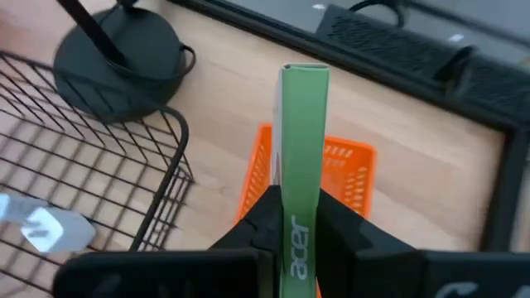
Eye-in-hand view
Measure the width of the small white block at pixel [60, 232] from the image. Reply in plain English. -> I'd put it at 4.0 centimetres.
